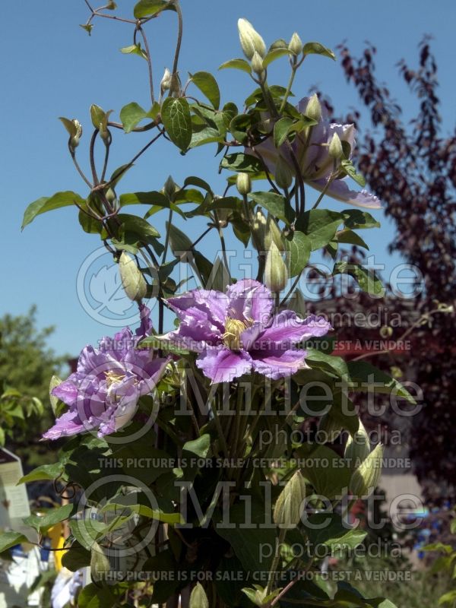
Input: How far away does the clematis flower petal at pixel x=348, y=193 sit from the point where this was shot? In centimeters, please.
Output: 99.7 centimeters
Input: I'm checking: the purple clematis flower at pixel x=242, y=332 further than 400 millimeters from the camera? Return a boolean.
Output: True
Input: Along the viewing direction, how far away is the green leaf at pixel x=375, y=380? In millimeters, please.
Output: 887 millimeters
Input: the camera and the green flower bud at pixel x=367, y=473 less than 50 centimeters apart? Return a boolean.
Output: False
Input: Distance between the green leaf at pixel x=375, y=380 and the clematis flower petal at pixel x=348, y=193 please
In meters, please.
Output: 0.194 meters
